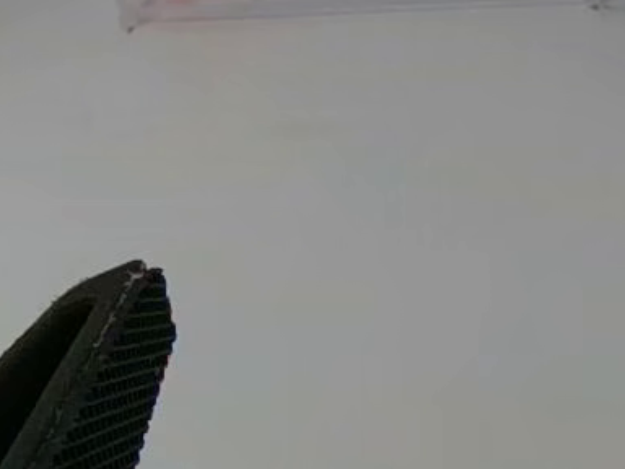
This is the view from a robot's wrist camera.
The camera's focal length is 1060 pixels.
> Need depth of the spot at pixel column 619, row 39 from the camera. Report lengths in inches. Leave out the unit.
19.0
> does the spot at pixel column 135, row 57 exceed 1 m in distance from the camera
no
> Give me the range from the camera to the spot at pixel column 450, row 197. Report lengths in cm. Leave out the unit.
39.4
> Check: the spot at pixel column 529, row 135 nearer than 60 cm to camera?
yes
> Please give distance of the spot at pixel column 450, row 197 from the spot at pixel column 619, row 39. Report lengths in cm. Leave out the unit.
14.8
